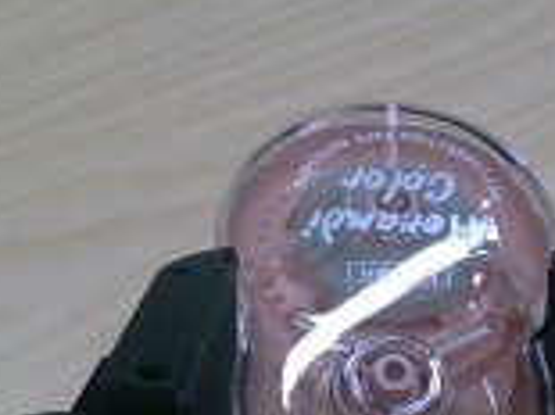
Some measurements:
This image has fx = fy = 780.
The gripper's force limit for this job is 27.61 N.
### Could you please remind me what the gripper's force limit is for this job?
The gripper's force limit is 27.61 N.

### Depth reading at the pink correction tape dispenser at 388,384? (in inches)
about 3.6 inches

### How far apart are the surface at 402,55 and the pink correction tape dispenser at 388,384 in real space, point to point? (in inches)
about 6.1 inches

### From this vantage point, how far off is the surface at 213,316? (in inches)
about 3.4 inches

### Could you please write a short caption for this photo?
A gripper closes in on a pink correction tape dispenser.

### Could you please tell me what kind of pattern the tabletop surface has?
Light wood grain

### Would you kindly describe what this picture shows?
A pink correction tape dispenser with a clear cover sits between dark gripper fingers above a light wooden surface.

